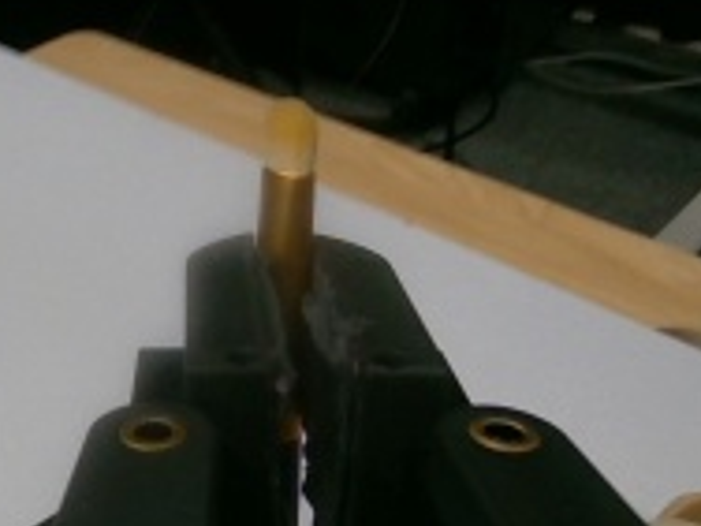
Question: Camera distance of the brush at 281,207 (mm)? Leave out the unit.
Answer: 95

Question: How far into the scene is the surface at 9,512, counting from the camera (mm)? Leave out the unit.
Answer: 302

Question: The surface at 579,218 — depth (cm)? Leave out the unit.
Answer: 51.6

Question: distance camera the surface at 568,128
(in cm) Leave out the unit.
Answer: 185.8

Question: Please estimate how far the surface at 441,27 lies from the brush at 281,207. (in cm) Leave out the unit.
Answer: 158.4

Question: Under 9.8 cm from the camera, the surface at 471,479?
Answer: Yes.

